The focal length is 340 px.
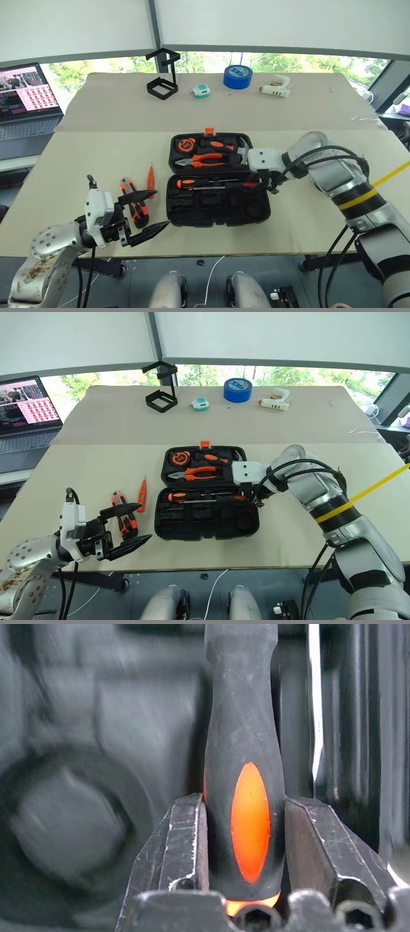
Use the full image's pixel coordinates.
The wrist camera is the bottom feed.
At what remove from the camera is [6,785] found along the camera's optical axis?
0.11 m

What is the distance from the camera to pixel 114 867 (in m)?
0.11

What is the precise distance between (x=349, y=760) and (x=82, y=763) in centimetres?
8.9

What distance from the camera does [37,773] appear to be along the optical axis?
0.11 metres

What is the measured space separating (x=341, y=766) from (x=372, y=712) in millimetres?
20

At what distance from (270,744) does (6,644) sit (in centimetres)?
8.6

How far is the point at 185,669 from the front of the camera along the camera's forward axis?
11.1 centimetres

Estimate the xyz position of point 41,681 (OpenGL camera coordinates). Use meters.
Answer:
(-0.052, 0.031, -0.111)

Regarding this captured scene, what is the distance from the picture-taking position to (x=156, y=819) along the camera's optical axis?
10.9 cm

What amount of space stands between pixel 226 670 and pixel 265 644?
12mm

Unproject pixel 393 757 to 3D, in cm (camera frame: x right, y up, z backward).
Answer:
(6.1, 0.7, -10.5)

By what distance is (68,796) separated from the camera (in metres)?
0.11

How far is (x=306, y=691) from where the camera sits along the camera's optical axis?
0.12 metres

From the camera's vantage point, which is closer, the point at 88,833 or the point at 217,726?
the point at 217,726

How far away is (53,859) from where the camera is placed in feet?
0.36

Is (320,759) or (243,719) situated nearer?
(243,719)

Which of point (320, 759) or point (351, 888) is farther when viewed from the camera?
point (320, 759)
